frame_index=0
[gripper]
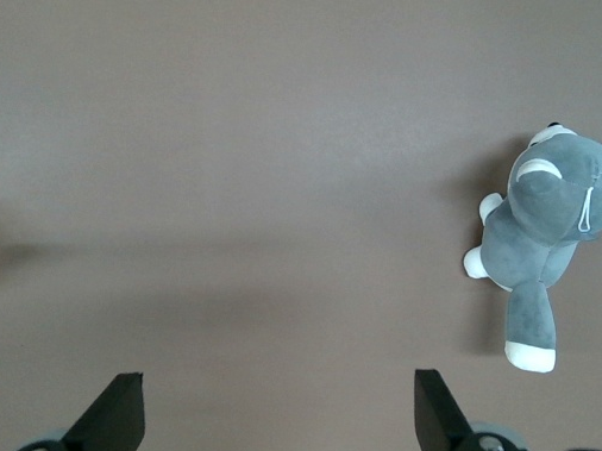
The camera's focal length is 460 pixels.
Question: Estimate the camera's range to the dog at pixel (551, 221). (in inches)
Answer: about 18.2 inches

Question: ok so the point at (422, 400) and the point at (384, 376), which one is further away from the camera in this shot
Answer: the point at (384, 376)

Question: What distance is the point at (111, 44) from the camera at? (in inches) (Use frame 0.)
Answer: about 22.6 inches

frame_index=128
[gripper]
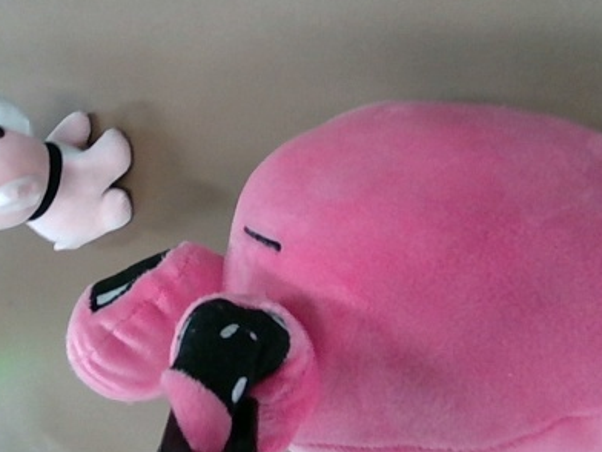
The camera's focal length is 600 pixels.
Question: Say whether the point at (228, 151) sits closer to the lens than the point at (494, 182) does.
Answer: no

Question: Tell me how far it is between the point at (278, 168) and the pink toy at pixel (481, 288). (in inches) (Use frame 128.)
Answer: about 2.9 inches

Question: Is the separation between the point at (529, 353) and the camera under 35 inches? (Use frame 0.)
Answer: yes

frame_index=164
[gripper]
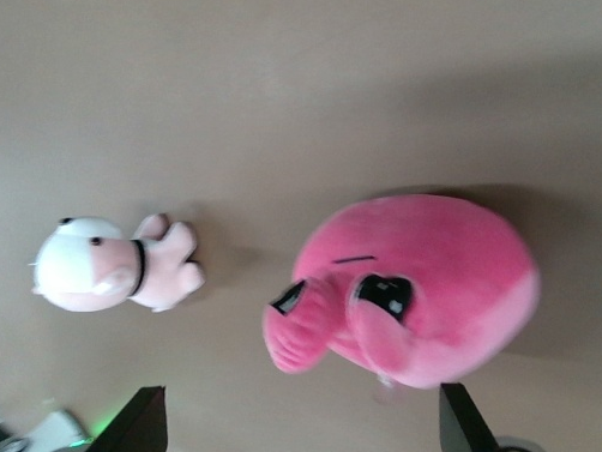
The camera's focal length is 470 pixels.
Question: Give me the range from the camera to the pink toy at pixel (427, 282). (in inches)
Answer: about 10.7 inches

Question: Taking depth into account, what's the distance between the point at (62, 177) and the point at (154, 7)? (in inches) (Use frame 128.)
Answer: about 6.4 inches

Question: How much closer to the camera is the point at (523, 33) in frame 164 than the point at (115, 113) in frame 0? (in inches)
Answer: 10.4 inches

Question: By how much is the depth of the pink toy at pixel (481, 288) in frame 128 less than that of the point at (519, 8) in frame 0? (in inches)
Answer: 15.5 inches

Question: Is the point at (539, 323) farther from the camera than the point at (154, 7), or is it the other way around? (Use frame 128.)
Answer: the point at (154, 7)

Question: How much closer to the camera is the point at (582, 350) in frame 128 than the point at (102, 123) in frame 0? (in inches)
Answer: 16.3 inches

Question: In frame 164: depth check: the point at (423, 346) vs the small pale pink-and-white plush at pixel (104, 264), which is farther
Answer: the small pale pink-and-white plush at pixel (104, 264)

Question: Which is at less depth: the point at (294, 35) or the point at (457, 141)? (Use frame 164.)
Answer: the point at (457, 141)

